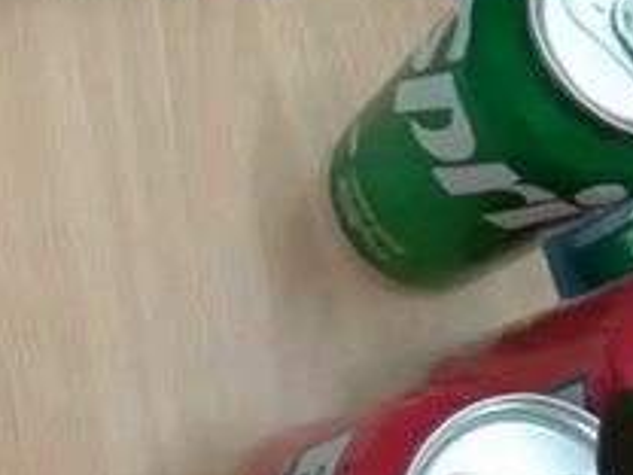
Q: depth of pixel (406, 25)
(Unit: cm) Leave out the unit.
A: 35.0
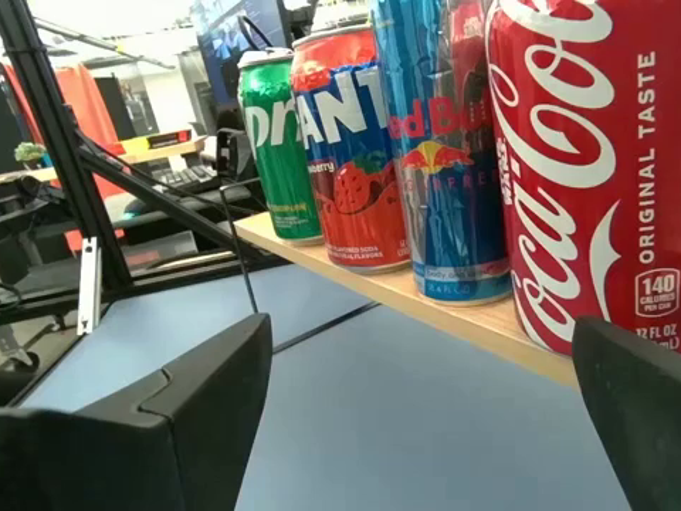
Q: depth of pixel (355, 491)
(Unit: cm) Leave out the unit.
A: 33.6
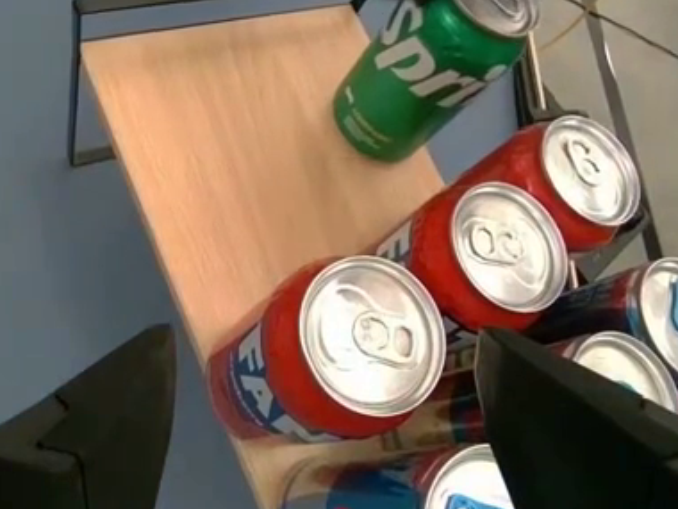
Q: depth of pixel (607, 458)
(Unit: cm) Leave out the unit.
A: 7.3
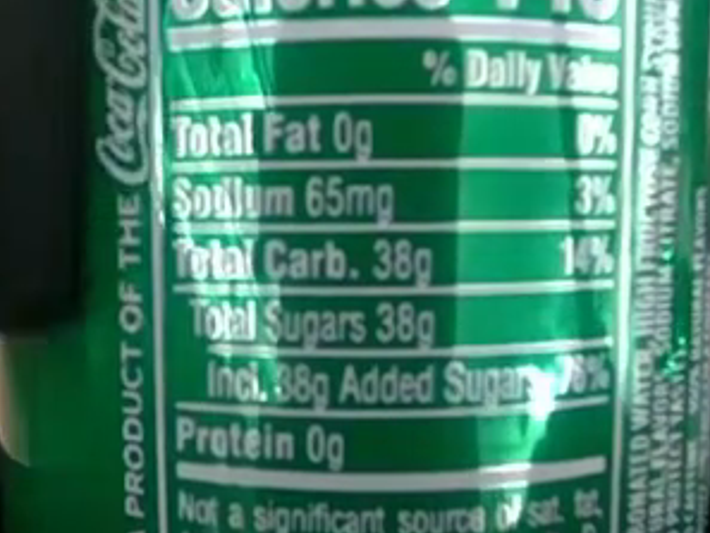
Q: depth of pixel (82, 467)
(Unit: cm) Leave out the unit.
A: 5.8
